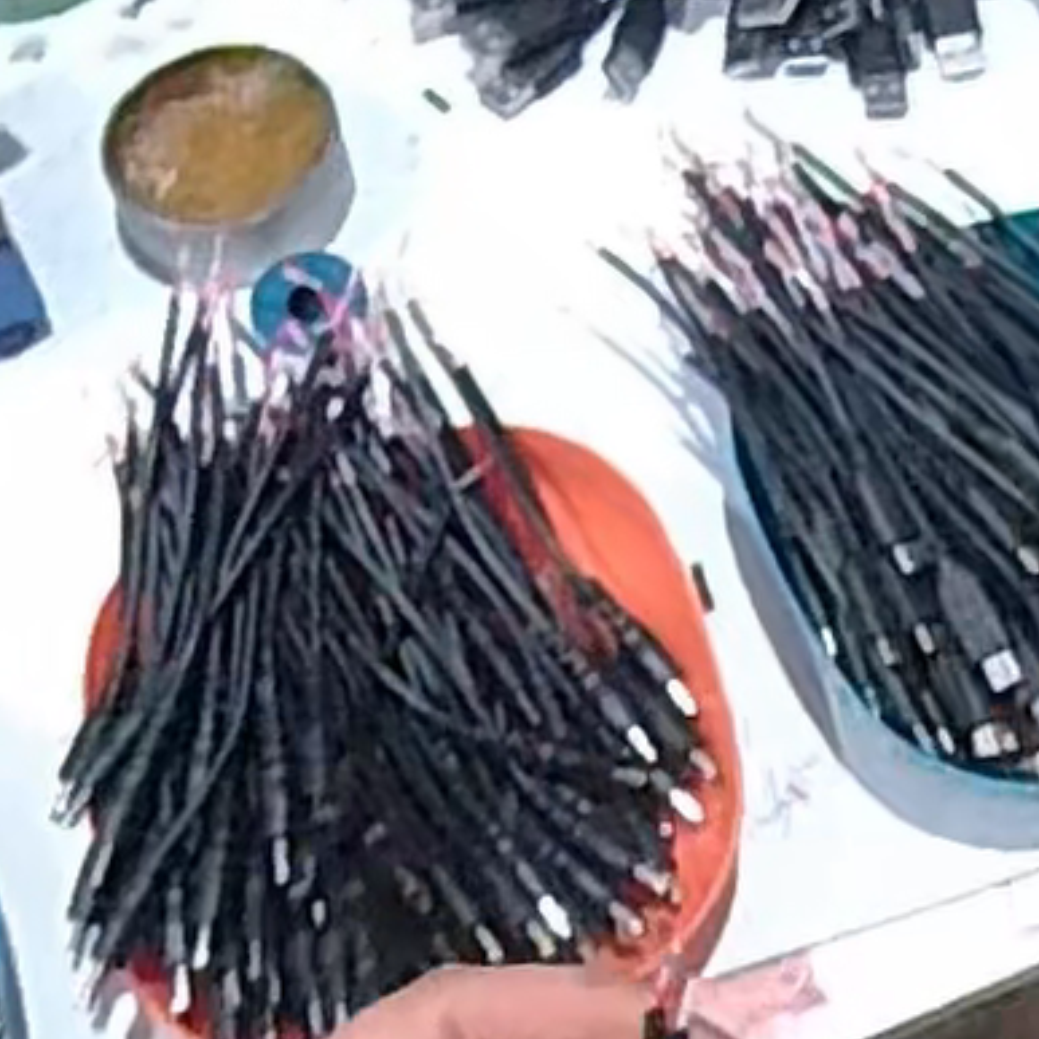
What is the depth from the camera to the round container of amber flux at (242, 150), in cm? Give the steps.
Edge pixels: (101, 165), (350, 165)
True size parallel to the image plane ≈ 6.9 cm
Apparent size = 350 - 101 = 249 px
Focal length ≈ 1880 px
Distance from the camera = focal length * true size / apparent size = 1880 * 6.9 / 249 = 52.1 cm
